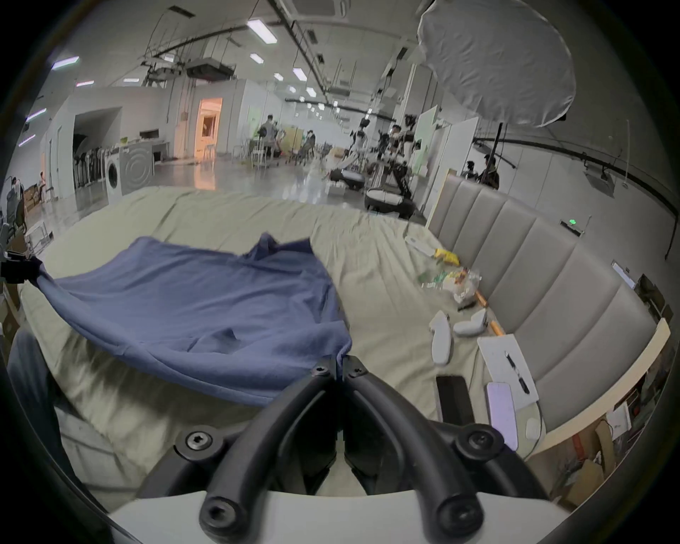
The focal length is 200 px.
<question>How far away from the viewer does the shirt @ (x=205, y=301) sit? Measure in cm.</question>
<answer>34.9 centimetres or so.</answer>
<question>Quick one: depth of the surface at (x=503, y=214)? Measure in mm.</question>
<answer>That's 515 millimetres.</answer>
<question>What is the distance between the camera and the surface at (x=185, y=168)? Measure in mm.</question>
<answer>Its depth is about 3780 millimetres.</answer>
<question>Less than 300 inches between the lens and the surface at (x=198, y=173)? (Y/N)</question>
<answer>Y</answer>
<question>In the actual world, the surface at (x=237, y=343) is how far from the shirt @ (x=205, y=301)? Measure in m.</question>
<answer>About 0.130 metres.</answer>
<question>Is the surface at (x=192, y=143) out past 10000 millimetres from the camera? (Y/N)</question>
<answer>N</answer>
